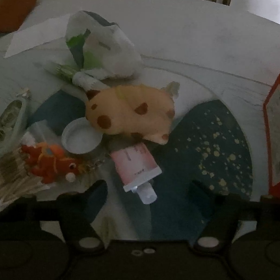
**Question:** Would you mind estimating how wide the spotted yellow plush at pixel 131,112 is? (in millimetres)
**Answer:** 43 mm.

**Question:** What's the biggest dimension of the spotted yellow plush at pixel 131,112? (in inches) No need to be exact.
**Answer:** 3 in.

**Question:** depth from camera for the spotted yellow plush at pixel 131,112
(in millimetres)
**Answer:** 157 mm.

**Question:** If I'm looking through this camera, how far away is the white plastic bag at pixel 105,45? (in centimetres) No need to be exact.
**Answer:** 19 cm.

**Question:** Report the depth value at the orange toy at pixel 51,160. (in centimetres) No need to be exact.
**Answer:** 15 cm.

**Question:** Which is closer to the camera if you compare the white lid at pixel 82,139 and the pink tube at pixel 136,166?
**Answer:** The pink tube.

